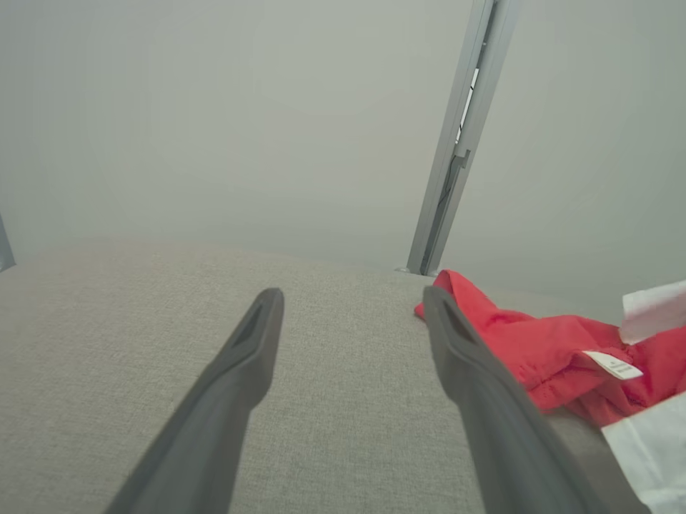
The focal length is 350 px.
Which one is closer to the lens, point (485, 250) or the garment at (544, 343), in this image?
the garment at (544, 343)
